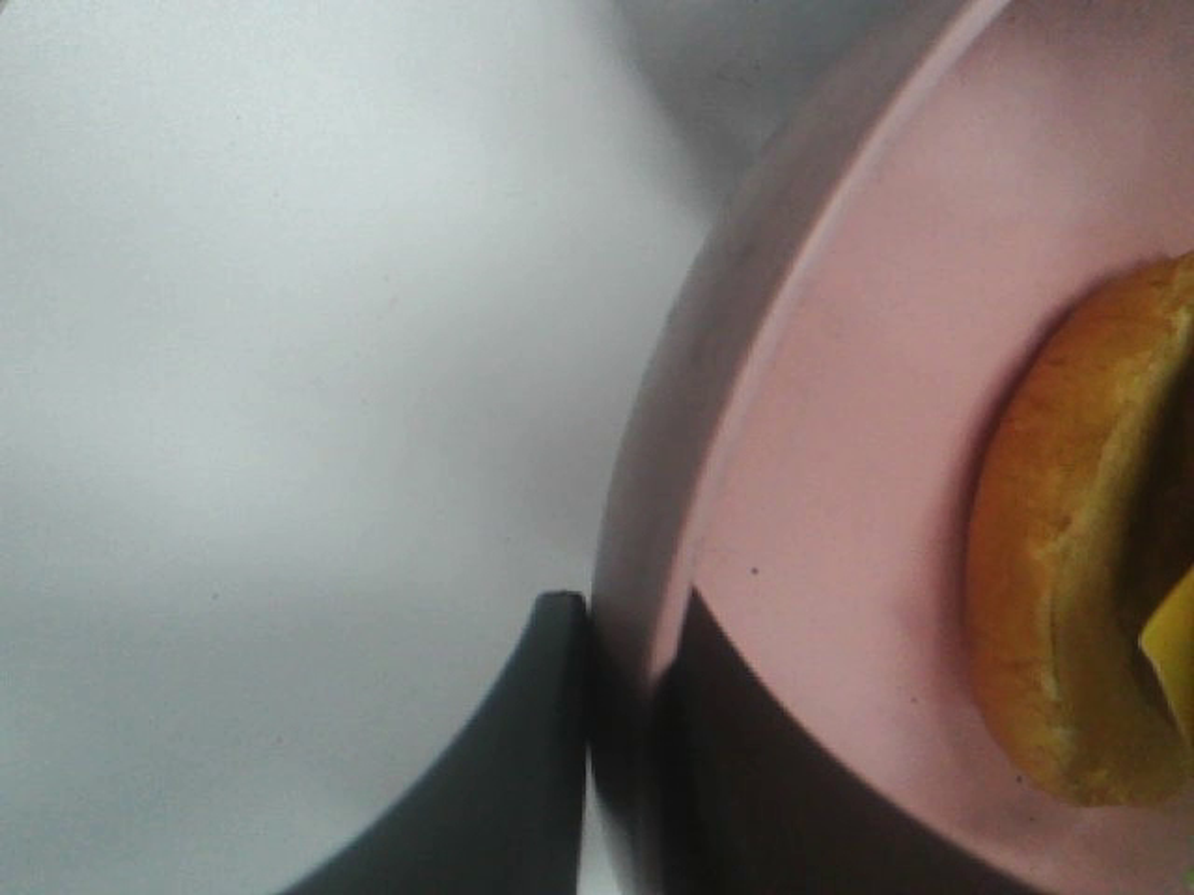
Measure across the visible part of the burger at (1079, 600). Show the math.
True span ≈ 8.1 cm
Opposite edges: (1079, 302), (1079, 804)
Span in the image = 804 − 302 = 502 px
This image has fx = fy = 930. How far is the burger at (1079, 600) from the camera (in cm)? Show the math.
Depth = focal length × true span / span in the image = 930 × 8.1 / 502 = 15.0 cm
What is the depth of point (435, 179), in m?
0.22
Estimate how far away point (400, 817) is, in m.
0.07
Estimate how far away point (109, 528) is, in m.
0.20
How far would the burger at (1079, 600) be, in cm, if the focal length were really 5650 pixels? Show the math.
Depth = focal length × true span / span in the image = 5650 × 8.1 / 502 = 91.2 cm
